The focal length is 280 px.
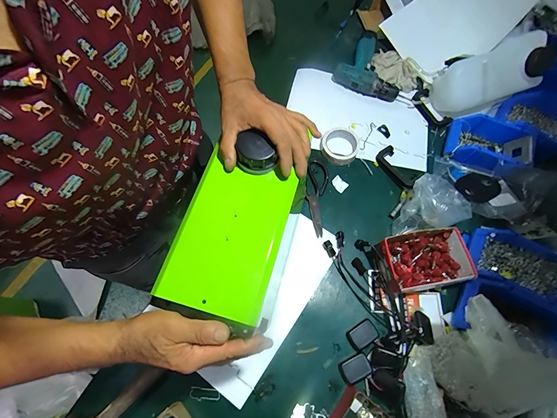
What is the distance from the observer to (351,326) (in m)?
0.599

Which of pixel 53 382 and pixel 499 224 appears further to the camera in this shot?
pixel 53 382

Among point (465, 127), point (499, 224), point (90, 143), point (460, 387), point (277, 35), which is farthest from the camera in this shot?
point (277, 35)

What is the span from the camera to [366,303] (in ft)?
2.017

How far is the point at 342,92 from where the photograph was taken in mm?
823

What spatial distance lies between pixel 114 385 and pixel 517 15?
4.301 feet

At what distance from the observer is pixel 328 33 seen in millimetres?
1799

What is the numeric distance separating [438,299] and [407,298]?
0.069 metres

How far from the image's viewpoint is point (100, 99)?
0.226 metres

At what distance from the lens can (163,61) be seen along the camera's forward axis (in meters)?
0.278

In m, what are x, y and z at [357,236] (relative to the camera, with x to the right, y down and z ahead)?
(0.185, 0.063, 0.668)

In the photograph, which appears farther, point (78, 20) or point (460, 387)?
point (460, 387)

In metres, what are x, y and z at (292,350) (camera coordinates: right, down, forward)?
(0.027, 0.284, 0.573)

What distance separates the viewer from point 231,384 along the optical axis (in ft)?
1.804

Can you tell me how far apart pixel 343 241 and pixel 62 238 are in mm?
526

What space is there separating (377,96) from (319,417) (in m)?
0.786

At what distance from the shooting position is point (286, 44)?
1977mm

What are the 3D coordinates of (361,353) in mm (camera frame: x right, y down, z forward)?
(167, 290, 569)

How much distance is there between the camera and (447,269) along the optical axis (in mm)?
624

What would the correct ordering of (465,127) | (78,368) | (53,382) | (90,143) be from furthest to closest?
(53,382)
(465,127)
(78,368)
(90,143)

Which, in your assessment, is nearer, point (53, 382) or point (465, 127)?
point (465, 127)

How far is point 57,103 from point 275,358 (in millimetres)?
545

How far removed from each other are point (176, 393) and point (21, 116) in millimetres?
542
